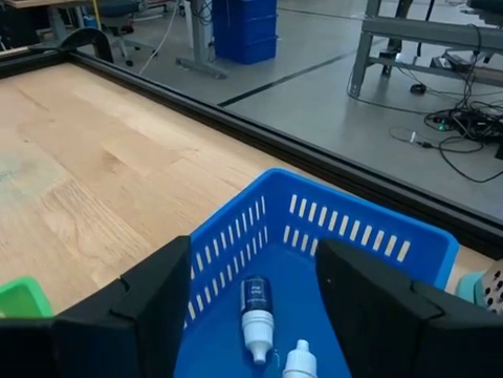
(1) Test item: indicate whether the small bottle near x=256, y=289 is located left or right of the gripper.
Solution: Right
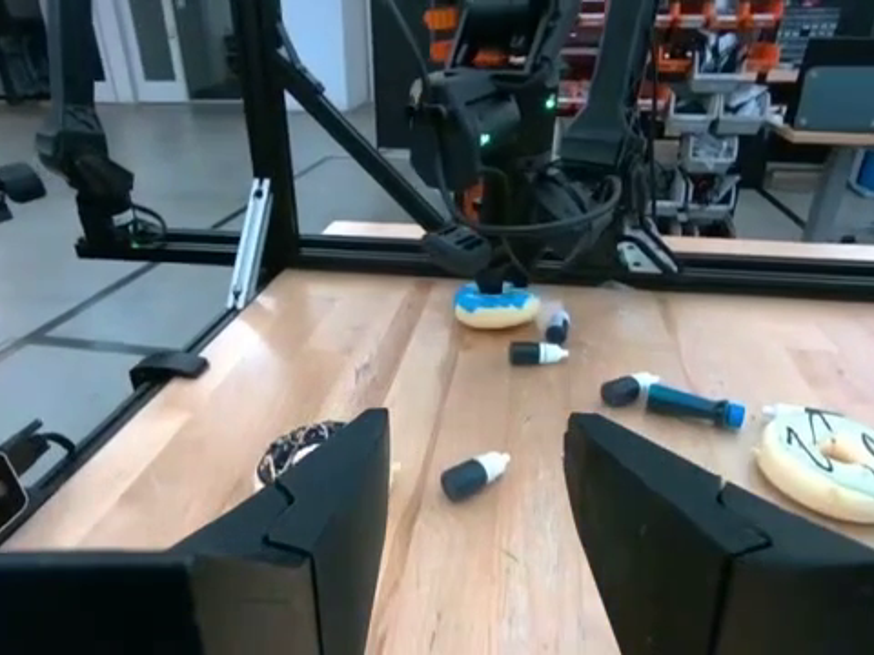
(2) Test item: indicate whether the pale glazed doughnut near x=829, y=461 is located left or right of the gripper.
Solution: Right
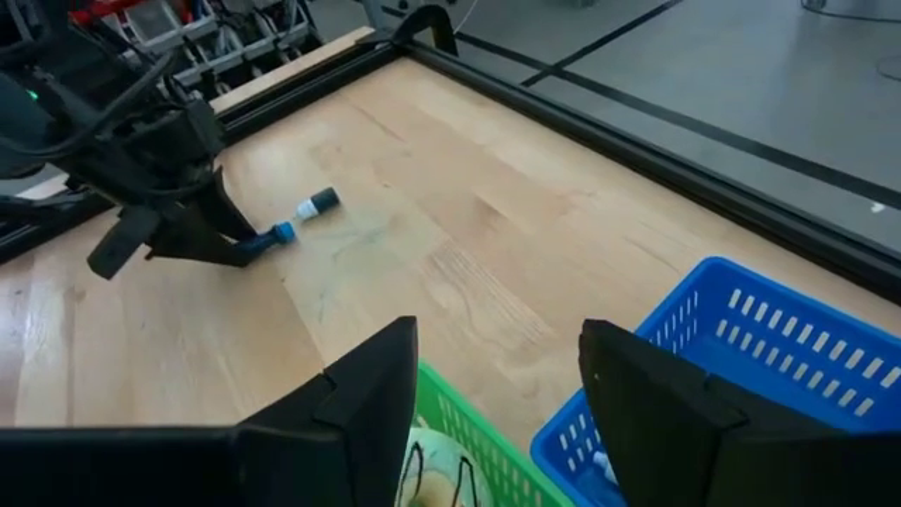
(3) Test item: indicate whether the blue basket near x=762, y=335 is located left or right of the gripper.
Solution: Right
